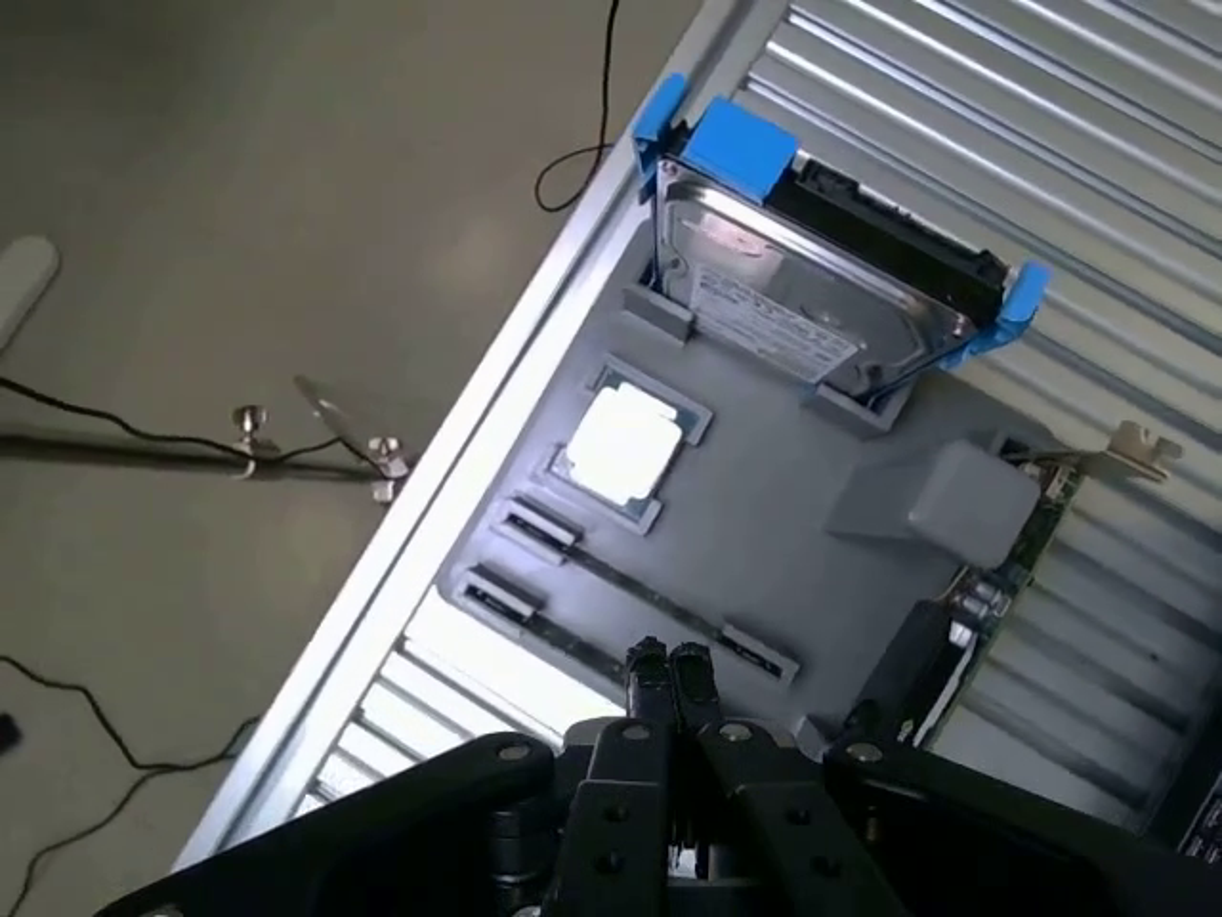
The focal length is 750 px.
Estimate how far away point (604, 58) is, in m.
1.279
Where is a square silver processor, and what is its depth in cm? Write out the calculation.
Location: (621, 442)
Edge pixels: (596, 493), (650, 397)
Apparent size = sqrt((650 - 596)**2 + (493 - 397)**2) = 110 px
Physical size ~ 4.9 cm
Distance = focal length * physical size / apparent size = 750 * 4.9 / 110 = 33.4 cm
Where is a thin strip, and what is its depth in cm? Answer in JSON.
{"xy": [642, 589], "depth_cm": 33.7}
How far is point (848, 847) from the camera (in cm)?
8.0
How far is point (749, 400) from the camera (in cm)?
34.5
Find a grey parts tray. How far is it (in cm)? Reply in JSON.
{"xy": [802, 497], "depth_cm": 34.0}
